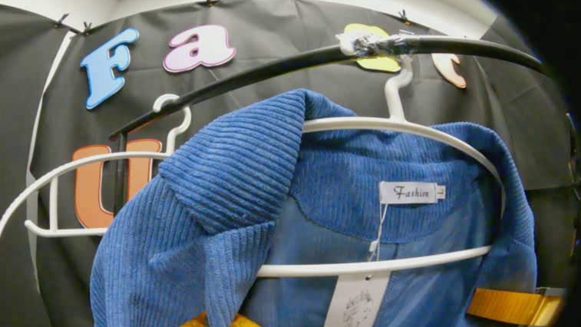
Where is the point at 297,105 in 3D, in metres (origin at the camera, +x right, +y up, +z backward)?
(0.005, 0.034, -0.125)

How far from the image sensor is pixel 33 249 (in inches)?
14.63

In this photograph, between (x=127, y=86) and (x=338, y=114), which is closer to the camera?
(x=338, y=114)

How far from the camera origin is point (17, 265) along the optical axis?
0.289 metres

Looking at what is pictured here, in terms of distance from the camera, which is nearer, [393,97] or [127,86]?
[393,97]

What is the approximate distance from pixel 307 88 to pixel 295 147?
0.534m

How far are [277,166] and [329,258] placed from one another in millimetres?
69

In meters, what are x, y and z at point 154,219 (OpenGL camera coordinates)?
(-0.064, -0.029, -0.100)

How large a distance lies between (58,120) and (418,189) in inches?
34.33

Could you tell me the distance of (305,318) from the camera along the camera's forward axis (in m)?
0.124

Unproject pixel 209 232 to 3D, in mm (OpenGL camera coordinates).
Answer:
(-36, -35, -102)

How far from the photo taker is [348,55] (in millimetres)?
156

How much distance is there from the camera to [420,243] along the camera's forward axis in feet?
0.474

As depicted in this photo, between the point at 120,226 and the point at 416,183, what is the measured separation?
0.580 feet

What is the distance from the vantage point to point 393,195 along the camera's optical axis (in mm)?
143

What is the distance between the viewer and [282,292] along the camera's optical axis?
0.404 ft

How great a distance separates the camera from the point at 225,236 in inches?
4.01

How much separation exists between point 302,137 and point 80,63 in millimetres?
907

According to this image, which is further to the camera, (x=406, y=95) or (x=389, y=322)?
(x=406, y=95)

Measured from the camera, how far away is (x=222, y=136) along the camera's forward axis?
4.54 inches

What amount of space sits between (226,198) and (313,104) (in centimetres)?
7.3
